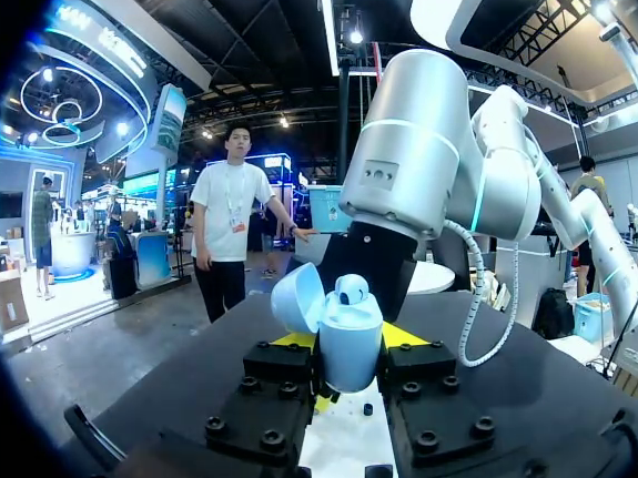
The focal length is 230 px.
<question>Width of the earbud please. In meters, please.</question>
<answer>Approximately 0.014 m</answer>
